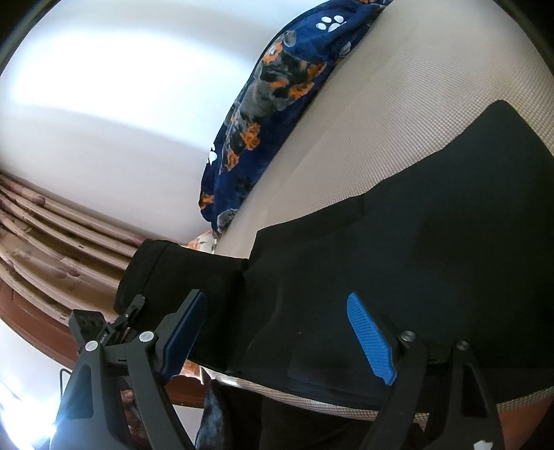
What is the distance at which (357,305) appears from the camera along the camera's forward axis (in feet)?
0.315

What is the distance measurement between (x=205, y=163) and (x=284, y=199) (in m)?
0.546

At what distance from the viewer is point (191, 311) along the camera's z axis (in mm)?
88

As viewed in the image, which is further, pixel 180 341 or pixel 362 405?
pixel 362 405

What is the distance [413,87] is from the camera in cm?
15.6

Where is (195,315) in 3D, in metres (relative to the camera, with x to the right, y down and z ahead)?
(-0.037, 0.038, 0.090)

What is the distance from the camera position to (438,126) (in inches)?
4.96

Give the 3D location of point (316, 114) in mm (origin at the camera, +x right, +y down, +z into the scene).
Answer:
(82, -243, 374)

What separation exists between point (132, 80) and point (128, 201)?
67.9 centimetres

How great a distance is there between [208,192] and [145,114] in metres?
0.403

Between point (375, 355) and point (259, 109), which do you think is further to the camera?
point (259, 109)

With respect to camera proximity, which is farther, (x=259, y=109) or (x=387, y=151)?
(x=259, y=109)

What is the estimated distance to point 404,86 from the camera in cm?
16.7

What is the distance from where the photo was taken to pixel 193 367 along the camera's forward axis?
637 mm

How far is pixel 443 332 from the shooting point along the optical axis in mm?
84

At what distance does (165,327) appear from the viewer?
7.4cm

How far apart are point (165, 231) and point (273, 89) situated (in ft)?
3.435

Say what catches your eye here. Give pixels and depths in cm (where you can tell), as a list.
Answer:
- pants (416, 260)
- dog-print blanket (277, 104): 42.1 cm
